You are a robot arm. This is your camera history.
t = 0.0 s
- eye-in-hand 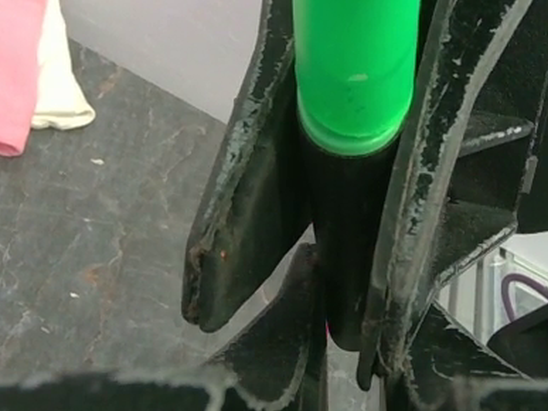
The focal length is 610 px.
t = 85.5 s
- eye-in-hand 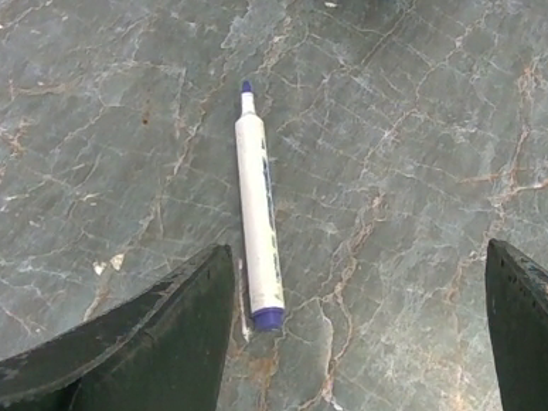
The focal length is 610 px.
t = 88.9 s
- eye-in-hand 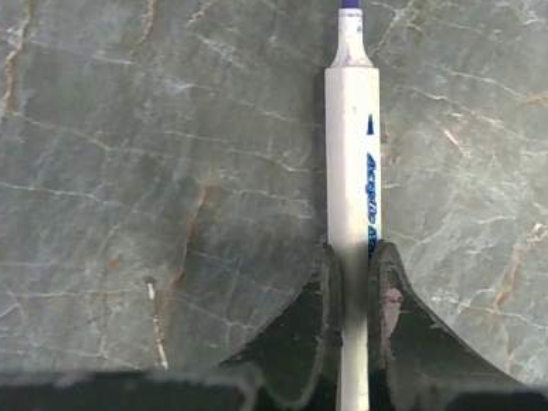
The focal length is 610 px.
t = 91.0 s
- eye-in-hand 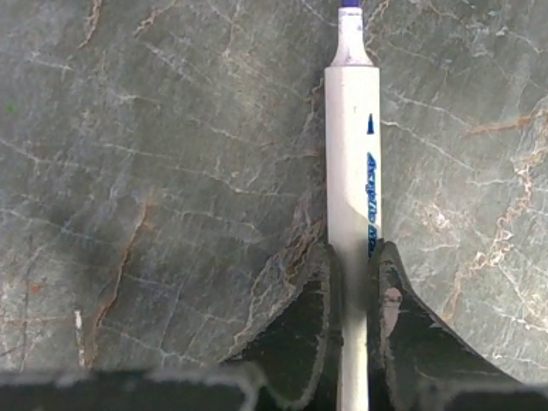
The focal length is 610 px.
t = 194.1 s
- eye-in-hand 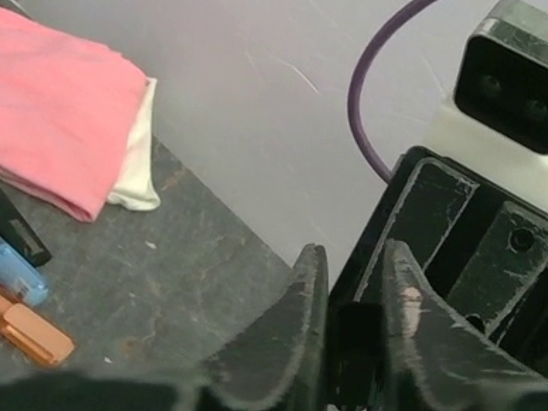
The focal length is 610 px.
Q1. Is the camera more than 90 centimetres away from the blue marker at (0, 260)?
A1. no

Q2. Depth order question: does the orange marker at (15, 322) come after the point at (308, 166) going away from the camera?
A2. no

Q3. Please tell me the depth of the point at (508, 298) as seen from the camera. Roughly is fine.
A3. I'd say 19 centimetres.

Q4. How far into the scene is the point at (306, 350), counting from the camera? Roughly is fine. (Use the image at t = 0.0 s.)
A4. The point at (306, 350) sits about 9 centimetres away.

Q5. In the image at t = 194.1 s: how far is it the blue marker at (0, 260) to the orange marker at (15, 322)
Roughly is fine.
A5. About 5 centimetres apart.

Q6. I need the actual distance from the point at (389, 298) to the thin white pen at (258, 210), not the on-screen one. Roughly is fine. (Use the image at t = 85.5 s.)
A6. I get 7 centimetres.

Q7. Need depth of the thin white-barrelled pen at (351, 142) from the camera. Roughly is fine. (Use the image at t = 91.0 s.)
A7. It's 14 centimetres away.

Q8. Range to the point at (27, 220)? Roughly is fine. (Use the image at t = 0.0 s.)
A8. It's roughly 47 centimetres from the lens.

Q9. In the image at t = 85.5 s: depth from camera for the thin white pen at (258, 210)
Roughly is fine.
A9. 26 centimetres from the camera.

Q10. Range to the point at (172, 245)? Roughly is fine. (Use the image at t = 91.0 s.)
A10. Around 15 centimetres.

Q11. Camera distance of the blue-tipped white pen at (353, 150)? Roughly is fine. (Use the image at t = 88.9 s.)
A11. That's 14 centimetres.

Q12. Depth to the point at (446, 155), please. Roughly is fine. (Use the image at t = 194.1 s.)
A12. Approximately 22 centimetres.

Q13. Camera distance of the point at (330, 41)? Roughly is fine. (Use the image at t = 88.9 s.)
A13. Approximately 15 centimetres.

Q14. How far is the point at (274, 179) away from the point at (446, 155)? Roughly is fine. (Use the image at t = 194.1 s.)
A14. It comes to 53 centimetres.

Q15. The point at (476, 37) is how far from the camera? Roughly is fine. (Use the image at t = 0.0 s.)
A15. It's roughly 9 centimetres from the lens.

